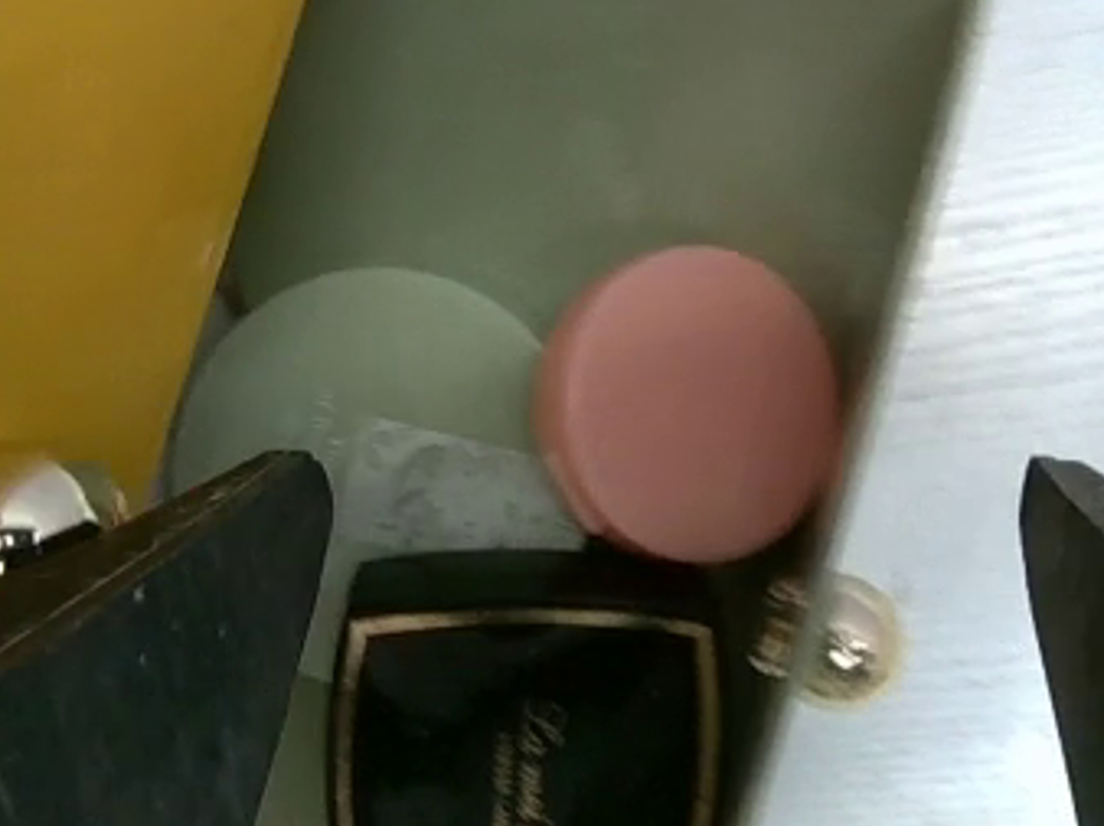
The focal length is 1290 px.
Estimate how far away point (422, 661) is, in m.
0.21
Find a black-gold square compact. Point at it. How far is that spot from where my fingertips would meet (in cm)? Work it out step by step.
Where the fingertips would meet: at (667, 486), depth: about 14.9 cm
Black-gold square compact: at (524, 697), depth: about 21.0 cm
Forward = object depth - fingertip depth = 21.0 - 14.9 = 6.1 cm
Right of the fingertips: about -2.6 cm
Down from the fingertips: about 4.1 cm
Distance = sqrt(forward^2 + right^2 + down^2) = sqrt(6.1^2 + (-2.6)^2 + 4.1^2) = 7.8 cm
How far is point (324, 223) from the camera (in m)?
0.22
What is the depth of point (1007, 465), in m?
0.27
